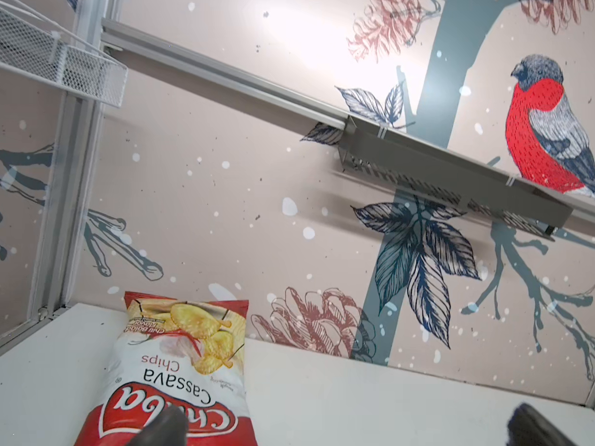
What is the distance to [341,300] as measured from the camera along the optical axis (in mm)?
675

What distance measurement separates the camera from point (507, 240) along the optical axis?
0.67m

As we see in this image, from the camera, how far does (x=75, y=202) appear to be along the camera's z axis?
61.0 cm

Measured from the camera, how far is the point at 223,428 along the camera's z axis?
0.37 metres

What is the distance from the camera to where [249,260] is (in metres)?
0.66

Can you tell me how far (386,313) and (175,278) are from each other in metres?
0.43

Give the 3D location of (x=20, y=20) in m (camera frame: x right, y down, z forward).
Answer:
(-0.289, -0.200, 0.403)

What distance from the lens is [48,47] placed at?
1.489ft

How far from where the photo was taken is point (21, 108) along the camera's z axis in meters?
0.50

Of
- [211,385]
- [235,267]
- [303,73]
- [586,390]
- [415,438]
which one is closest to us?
[211,385]

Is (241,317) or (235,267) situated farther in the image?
(235,267)

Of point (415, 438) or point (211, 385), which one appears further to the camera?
point (415, 438)

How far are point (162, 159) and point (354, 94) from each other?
0.36 metres

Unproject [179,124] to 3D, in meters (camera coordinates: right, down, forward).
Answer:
(-0.199, -0.159, 0.613)

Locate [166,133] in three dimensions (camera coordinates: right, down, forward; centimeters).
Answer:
(-22.1, -14.4, 61.5)

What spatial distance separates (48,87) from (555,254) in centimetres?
98.5

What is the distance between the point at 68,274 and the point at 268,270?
33.7 centimetres

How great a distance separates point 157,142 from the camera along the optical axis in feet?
2.02

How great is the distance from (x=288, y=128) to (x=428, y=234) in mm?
352

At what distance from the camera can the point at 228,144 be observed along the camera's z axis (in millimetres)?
623

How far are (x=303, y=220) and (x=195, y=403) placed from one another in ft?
1.15

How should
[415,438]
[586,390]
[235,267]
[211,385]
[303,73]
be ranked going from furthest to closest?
[586,390], [235,267], [303,73], [415,438], [211,385]

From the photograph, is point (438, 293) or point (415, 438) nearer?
point (415, 438)
